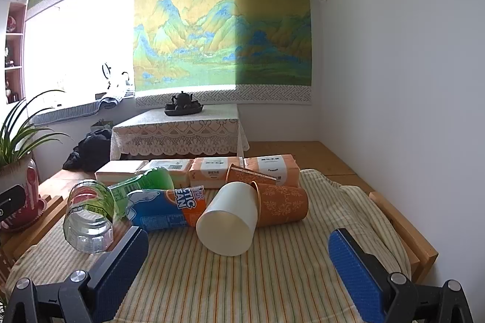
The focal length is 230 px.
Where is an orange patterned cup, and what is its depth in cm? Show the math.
Location: (282, 204)
Endpoints: (279, 186), (283, 222)
Apparent size = sqrt((283 - 279)**2 + (222 - 186)**2) = 36 px
Actual size ~ 5.6 cm
Depth = focal length * actual size / apparent size = 230 * 5.6 / 36 = 35.8 cm
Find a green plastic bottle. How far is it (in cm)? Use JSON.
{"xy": [157, 177], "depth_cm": 39.8}
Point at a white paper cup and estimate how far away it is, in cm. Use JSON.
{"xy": [225, 229], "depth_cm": 27.6}
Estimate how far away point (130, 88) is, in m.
1.874
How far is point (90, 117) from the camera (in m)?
1.741
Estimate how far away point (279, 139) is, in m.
1.900
